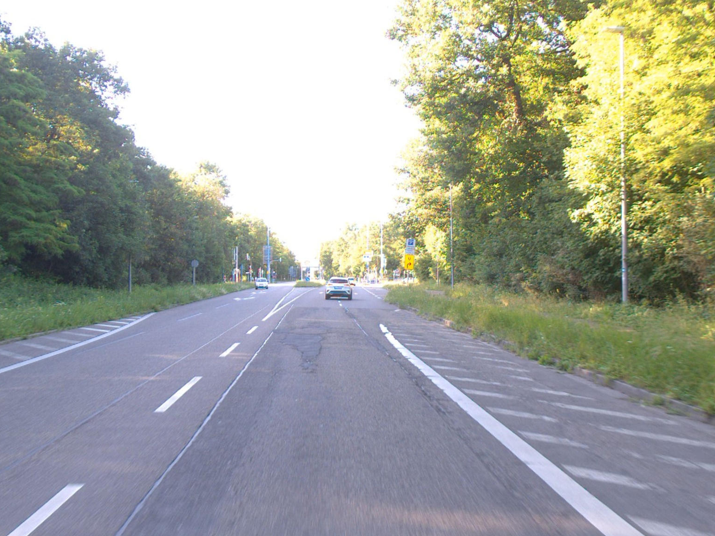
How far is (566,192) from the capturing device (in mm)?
26922

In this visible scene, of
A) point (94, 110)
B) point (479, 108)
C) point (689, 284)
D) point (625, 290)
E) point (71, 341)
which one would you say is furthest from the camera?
point (94, 110)

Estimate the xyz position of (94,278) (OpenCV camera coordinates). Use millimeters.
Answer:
(-16871, 629, 47885)

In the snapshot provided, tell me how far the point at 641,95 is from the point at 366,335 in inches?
435

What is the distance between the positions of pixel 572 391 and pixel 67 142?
40.1 meters

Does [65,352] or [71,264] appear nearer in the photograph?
[65,352]

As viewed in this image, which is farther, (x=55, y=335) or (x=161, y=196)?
(x=161, y=196)

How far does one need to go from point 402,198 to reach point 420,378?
58.5m

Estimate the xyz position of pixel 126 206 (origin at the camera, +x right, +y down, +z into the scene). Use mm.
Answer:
(-16133, -4046, 52137)

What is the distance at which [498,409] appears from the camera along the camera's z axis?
9.18 meters

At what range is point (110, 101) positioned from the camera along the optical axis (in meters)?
48.4

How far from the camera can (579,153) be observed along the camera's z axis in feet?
80.9

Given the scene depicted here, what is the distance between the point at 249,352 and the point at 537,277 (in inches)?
958

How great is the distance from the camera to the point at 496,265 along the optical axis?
42.7 m

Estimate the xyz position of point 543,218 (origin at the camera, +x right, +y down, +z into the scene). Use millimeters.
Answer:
(8339, -2135, 33663)

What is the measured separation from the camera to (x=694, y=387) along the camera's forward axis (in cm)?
968

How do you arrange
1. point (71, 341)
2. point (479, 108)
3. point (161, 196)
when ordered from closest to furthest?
point (71, 341) < point (479, 108) < point (161, 196)

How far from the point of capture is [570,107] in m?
33.7

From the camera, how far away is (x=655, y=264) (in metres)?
22.1

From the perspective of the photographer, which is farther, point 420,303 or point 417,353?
point 420,303

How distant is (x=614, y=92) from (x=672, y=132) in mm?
3956

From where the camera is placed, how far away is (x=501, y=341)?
1882 centimetres

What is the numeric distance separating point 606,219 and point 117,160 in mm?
42774
